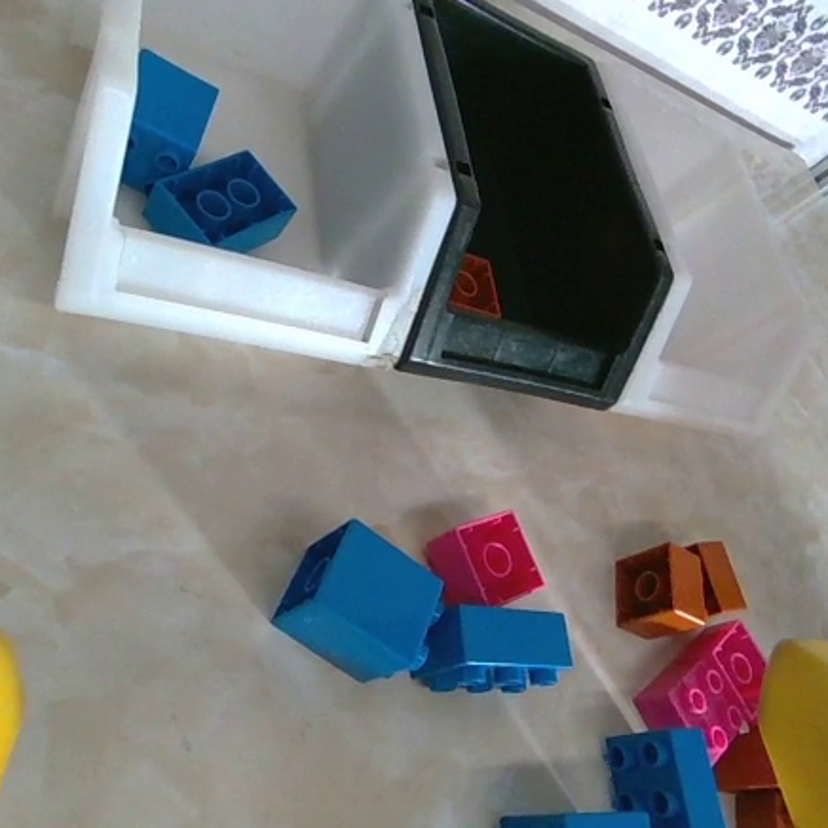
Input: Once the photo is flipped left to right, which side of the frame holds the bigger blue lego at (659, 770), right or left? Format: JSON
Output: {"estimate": "left"}
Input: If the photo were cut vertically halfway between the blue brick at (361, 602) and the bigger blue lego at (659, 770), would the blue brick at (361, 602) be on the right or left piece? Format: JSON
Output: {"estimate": "left"}
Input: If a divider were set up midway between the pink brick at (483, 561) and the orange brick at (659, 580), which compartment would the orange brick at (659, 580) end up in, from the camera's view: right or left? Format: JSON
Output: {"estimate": "right"}
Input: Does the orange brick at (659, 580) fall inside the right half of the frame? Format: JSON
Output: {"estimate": "yes"}
